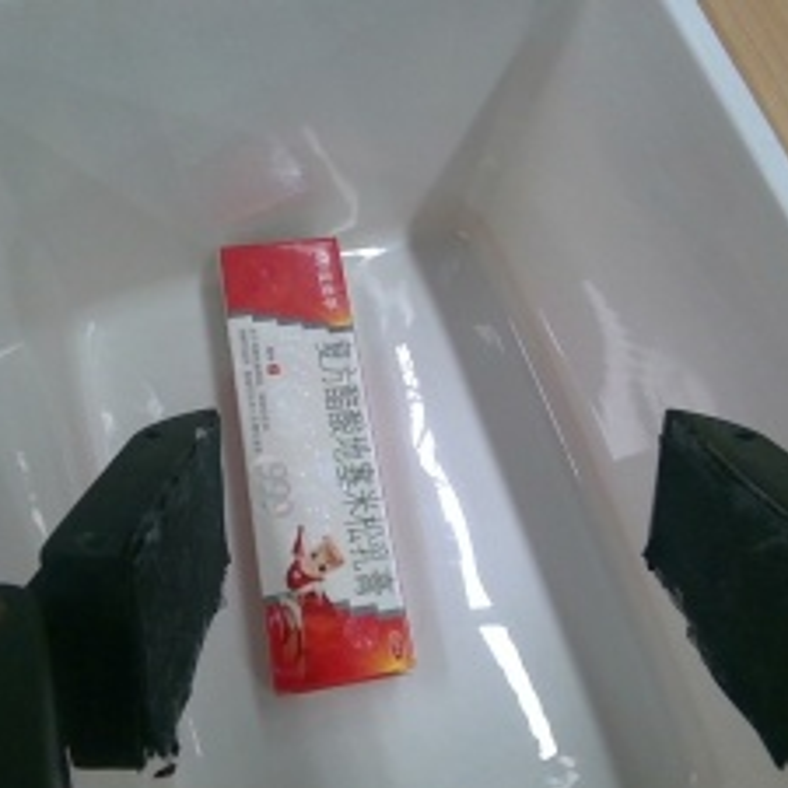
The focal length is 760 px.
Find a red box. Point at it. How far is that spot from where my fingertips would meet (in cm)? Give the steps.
Where the fingertips would meet: at (433, 478), depth ≈ 11.2 cm
Red box: at (316, 460), depth ≈ 23.0 cm
Forward = object depth - fingertip depth = 23.0 - 11.2 = 11.8 cm
Right of the fingertips ≈ -2.5 cm
Down from the fingertips ≈ 0.3 cm
Total distance = √(forward² + right² + down²) = √(11.8² + (-2.5)² + 0.3²) = 12.1 cm
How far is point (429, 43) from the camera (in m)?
0.204
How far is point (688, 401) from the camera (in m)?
0.207
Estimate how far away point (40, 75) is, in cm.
17.4
